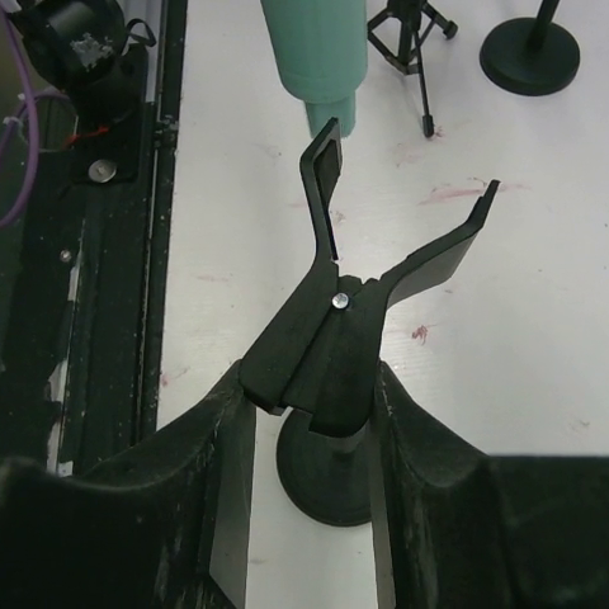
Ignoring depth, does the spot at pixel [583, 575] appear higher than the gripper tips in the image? No.
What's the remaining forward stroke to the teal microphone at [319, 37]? About 7.9 centimeters.
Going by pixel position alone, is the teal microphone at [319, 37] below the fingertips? No.
